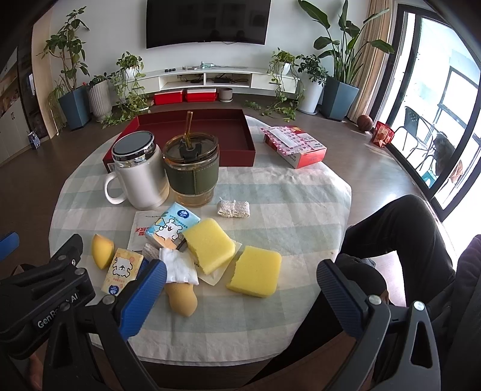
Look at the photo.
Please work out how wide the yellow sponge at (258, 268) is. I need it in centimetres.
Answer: 5.8cm
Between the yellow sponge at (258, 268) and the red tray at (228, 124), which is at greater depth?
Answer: The red tray
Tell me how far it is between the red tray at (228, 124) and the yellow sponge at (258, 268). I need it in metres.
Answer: 0.456m
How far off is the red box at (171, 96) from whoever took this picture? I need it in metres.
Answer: 1.709m
